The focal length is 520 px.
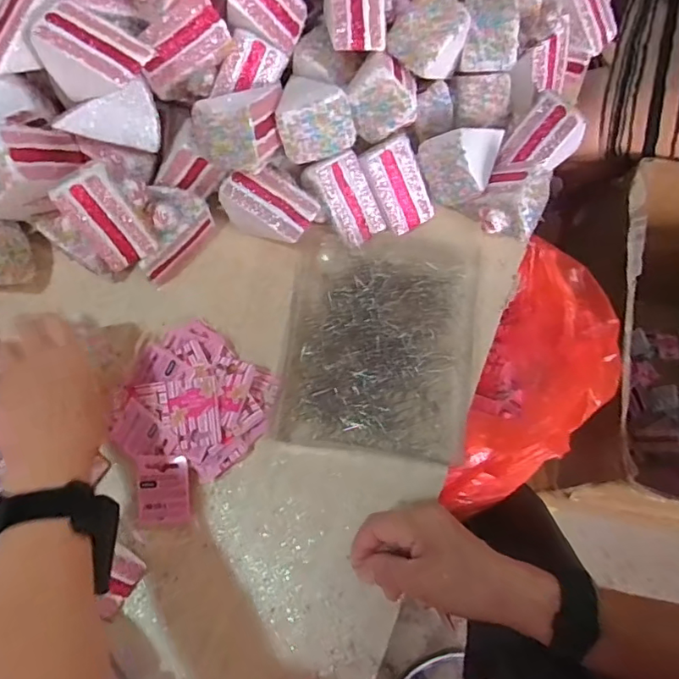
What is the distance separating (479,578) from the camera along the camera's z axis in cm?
35.5

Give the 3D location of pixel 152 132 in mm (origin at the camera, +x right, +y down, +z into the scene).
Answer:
(-178, -197, 494)

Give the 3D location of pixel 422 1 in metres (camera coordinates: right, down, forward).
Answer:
(0.079, -0.319, 0.489)

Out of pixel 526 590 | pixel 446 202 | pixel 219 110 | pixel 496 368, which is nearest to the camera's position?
pixel 526 590

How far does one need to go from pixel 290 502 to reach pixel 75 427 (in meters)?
0.196

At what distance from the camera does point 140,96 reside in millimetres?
479

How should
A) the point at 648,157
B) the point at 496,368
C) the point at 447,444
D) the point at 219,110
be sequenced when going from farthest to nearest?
1. the point at 648,157
2. the point at 496,368
3. the point at 447,444
4. the point at 219,110

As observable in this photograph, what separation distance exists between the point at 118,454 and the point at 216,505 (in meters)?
0.105

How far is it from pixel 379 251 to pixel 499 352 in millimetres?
250

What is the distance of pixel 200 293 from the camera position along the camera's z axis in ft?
1.805

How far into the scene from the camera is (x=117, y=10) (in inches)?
18.87

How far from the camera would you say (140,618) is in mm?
445

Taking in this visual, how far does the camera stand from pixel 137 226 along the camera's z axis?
0.477 metres

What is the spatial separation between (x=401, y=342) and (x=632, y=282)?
57.5cm

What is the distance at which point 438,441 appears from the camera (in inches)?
19.05

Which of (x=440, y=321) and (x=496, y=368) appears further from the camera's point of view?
(x=496, y=368)

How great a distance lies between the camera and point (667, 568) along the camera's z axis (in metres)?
1.225

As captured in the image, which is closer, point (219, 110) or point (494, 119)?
point (219, 110)

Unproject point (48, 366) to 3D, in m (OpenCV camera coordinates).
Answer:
(-0.221, 0.020, 0.394)

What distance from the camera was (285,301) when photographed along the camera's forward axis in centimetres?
52.8

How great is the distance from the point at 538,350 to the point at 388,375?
0.901 feet

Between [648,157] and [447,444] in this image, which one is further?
[648,157]

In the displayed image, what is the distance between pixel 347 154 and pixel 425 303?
0.166 meters
